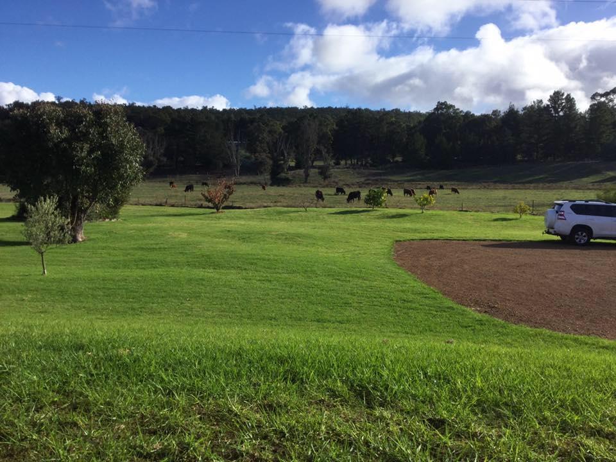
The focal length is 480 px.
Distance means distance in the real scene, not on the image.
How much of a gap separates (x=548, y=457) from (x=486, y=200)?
5063cm

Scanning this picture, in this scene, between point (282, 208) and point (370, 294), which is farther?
point (282, 208)

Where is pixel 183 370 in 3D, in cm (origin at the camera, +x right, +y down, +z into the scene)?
(-113, 127, 434)

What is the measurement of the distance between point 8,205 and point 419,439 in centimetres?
4958

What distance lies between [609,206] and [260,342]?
68.0 feet

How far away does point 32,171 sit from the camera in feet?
76.6

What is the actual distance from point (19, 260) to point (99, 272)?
5578 millimetres

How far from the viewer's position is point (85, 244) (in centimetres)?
2225

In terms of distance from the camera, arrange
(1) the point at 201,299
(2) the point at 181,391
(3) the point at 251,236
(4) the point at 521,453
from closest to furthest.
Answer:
(4) the point at 521,453, (2) the point at 181,391, (1) the point at 201,299, (3) the point at 251,236

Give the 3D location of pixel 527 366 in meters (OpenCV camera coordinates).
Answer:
(2.33, 1.44, 5.07)

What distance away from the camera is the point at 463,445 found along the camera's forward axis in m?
3.18

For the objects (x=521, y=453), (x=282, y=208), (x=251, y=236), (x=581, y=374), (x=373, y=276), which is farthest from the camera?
(x=282, y=208)

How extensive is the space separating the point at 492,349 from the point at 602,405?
114 inches

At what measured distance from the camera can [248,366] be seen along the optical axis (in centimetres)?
451

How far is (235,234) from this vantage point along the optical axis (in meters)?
24.7

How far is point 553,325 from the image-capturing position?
970 centimetres

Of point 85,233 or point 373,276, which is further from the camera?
point 85,233

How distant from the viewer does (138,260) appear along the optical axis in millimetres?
17703

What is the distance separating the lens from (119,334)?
637cm

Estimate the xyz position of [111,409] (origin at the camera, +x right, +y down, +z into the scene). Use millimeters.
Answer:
(-1469, 1330, 3576)

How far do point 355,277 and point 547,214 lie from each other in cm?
1277

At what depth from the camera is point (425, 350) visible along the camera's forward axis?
6.01 meters

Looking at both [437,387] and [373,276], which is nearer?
[437,387]
